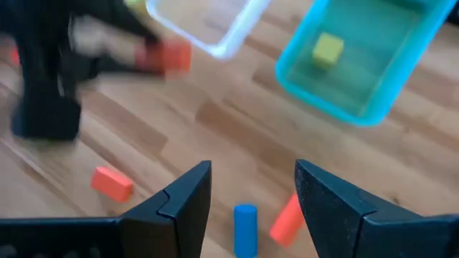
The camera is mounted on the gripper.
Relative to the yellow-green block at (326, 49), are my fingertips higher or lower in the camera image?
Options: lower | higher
lower
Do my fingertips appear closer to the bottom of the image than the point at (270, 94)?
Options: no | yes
yes
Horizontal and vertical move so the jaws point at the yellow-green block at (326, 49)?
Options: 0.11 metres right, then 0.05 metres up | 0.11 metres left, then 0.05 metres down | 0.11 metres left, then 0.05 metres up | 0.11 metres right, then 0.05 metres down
0.11 metres right, then 0.05 metres up
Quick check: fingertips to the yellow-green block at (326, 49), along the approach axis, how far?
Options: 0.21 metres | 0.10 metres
0.21 metres
